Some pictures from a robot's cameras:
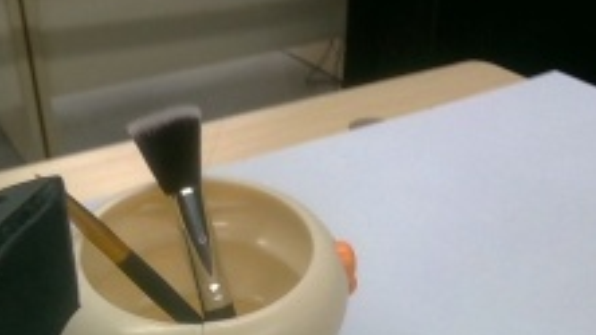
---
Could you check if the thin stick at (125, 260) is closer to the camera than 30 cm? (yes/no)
yes
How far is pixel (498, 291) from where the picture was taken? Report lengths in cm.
33.3
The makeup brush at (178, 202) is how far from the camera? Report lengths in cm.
21.8
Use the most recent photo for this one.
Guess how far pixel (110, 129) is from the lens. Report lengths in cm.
169.4
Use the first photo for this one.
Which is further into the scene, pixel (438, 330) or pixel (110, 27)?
pixel (110, 27)
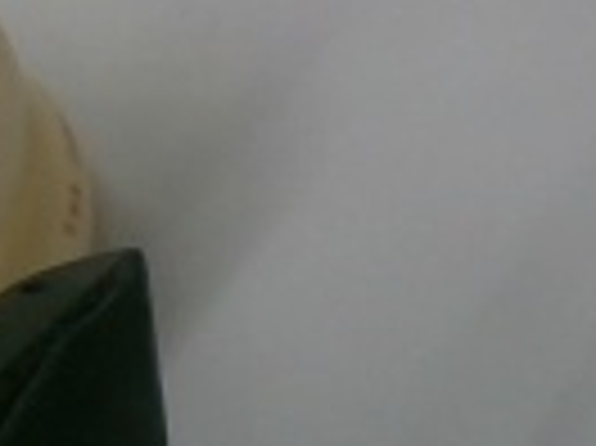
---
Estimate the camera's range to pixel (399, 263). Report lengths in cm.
21.1
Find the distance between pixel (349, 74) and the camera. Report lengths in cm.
23.9
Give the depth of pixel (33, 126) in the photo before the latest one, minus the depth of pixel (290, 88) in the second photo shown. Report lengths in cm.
118.1
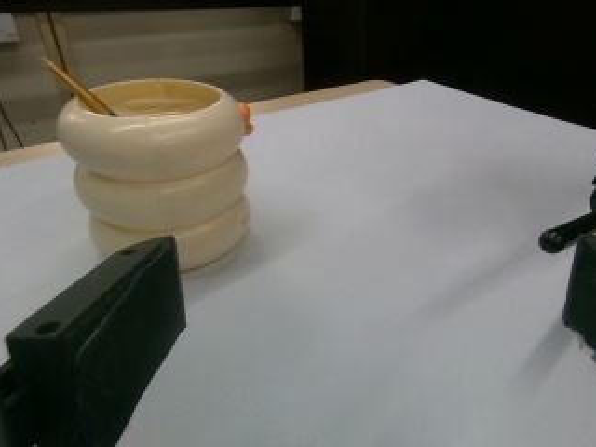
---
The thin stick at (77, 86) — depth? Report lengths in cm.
22.6
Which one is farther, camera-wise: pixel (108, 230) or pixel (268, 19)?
pixel (268, 19)
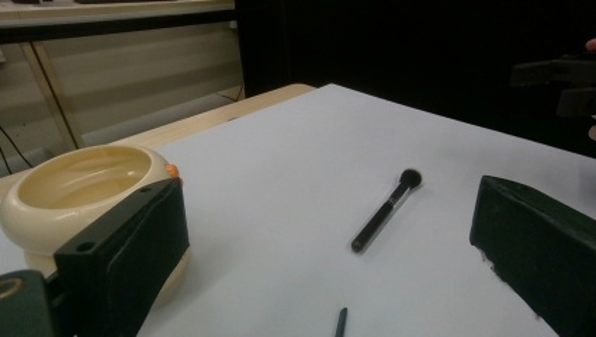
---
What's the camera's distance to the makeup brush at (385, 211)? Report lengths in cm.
31.7
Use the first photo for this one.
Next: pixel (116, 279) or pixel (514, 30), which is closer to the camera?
pixel (116, 279)
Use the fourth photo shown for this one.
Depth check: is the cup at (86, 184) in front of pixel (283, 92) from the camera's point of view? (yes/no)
yes
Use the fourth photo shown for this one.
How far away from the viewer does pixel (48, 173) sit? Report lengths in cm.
21.5
